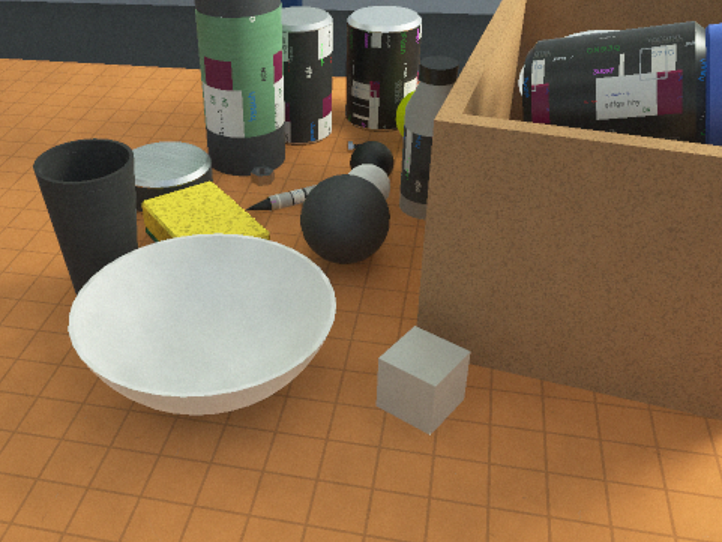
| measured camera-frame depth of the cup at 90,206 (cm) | 52.6 |
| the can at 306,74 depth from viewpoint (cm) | 76.9 |
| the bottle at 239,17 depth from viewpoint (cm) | 67.4 |
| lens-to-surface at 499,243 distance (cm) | 49.2 |
